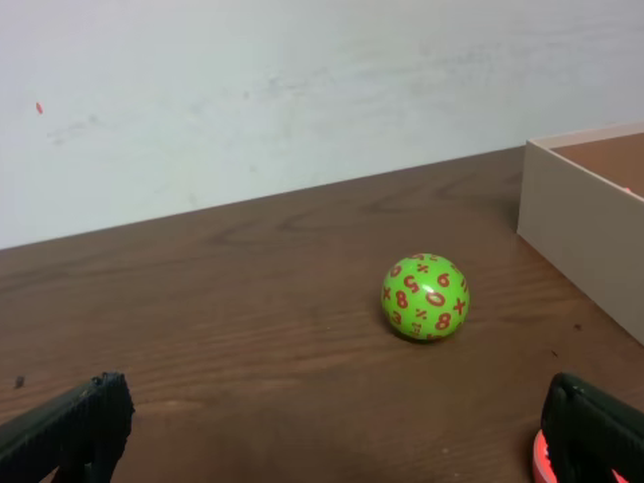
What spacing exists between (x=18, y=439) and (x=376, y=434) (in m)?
0.246

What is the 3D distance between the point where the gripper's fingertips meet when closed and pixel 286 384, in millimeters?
240

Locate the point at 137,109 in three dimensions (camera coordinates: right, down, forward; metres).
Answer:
(-0.224, -0.161, 0.532)

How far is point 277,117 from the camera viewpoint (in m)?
0.568

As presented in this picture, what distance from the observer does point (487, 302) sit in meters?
0.371

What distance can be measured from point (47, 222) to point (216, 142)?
0.818 ft

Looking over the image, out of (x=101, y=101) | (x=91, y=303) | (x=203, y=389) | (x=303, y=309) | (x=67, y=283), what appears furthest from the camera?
(x=101, y=101)

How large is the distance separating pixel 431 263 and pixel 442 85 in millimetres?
363

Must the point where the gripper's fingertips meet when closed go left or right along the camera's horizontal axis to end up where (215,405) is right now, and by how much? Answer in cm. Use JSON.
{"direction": "left", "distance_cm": 7.7}

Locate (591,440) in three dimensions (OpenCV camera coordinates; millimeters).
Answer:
(48, 36, 76)

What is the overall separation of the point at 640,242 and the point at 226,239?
0.408 m

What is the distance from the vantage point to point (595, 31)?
23.20 inches

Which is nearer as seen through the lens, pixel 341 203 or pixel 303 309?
pixel 303 309

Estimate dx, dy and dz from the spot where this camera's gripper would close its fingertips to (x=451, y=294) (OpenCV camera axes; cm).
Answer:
(9.1, 0.4, 21.2)

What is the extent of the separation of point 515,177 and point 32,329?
0.582 metres

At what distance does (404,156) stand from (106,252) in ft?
1.369

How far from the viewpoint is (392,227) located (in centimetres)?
50.1

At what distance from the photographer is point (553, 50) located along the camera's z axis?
59.2 centimetres

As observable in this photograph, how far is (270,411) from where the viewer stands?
0.304 meters

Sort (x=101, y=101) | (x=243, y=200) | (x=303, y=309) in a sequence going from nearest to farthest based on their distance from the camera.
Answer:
(x=303, y=309)
(x=101, y=101)
(x=243, y=200)

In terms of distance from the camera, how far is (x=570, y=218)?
35.8 centimetres

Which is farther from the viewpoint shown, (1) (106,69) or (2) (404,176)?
(2) (404,176)

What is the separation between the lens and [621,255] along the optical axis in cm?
31.0

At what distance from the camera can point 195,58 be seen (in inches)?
20.38

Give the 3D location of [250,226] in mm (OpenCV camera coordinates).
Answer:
(-90, -19, 550)

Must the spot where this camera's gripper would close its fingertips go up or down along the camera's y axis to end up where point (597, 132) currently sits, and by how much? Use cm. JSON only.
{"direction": "up", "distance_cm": 14.0}

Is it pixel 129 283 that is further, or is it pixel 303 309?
pixel 129 283
